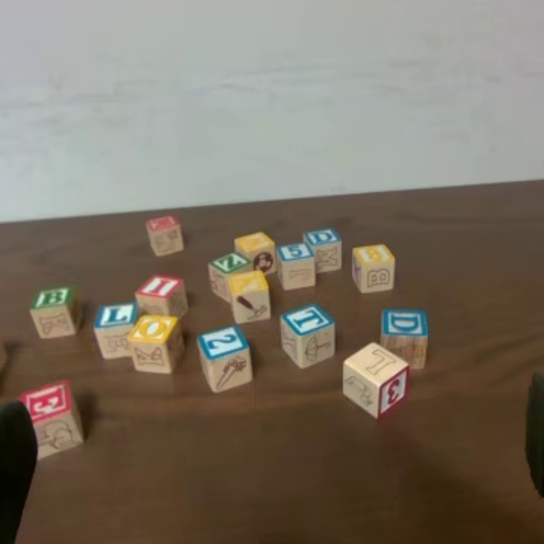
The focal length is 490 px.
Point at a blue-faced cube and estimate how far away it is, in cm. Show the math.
Position in the image: (307, 325)
Endpoints: (298, 308), (319, 362)
Size in pixels = sqrt((319 - 298)^2 + (362 - 308)^2) = 58 px
Physical size: about 4.1 cm
Distance = focal length * physical size / size in pixels = 490 * 4.1 / 58 = 34.6 cm
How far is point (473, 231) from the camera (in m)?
0.52
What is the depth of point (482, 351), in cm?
35.7
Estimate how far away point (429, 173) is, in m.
0.62
